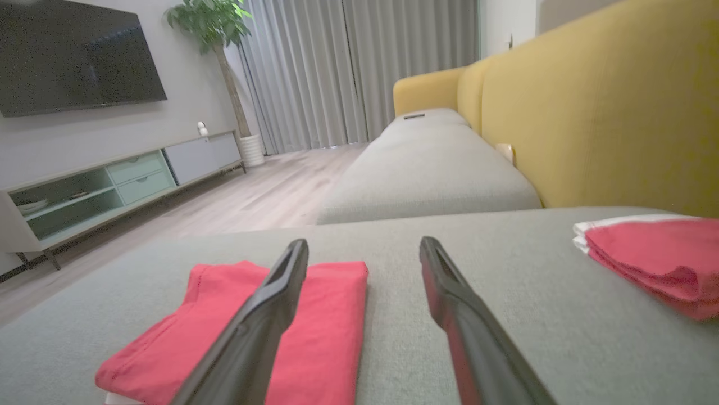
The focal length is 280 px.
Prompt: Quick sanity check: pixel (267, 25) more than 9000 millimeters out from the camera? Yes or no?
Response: no

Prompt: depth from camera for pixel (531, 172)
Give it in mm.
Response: 722 millimeters

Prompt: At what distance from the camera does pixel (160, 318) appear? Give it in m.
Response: 0.329 meters

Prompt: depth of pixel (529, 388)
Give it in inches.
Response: 2.2 inches

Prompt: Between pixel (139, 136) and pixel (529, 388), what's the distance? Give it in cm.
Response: 309.6 centimeters

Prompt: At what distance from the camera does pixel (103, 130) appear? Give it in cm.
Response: 205.3 centimeters

